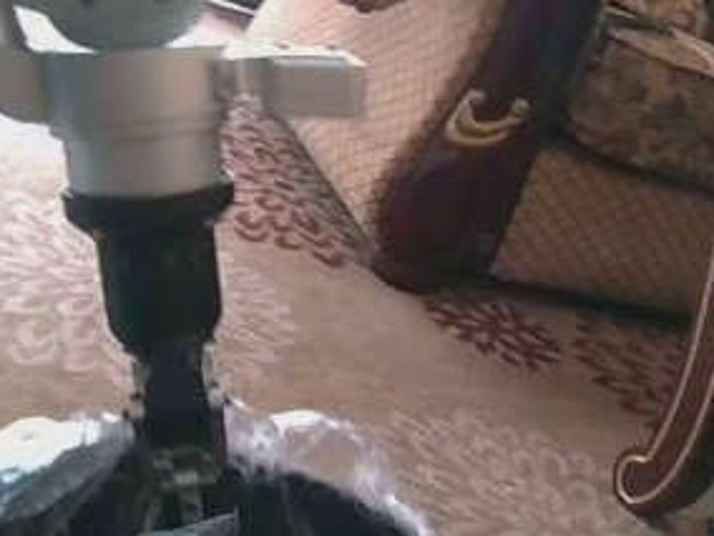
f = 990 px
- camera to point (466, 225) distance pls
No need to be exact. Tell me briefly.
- Close to 5 feet.
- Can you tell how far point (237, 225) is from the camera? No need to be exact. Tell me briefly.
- 5 feet, roughly.
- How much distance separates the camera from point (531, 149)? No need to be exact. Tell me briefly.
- Depth: 5 feet.
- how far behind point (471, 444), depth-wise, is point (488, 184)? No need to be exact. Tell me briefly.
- Roughly 1 foot.
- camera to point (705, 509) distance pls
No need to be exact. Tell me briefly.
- It's about 4 feet away.
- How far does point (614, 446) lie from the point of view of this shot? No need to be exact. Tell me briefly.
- I'd say 4 feet.
